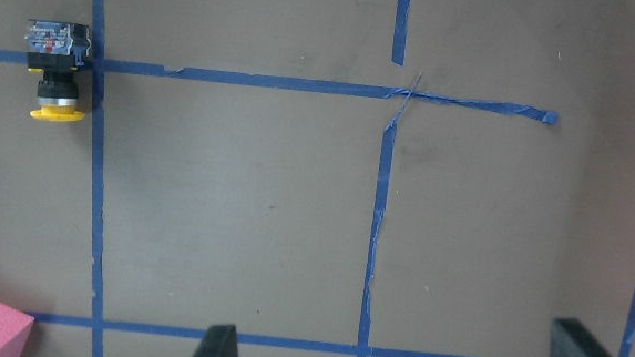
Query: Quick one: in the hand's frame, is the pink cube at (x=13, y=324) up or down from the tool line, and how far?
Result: It's 12.7 centimeters down.
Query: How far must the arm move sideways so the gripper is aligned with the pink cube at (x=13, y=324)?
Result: 31.3 centimeters left, more or less.
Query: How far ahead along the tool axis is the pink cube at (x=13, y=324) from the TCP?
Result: Roughly 27.6 centimeters ahead of the tips.
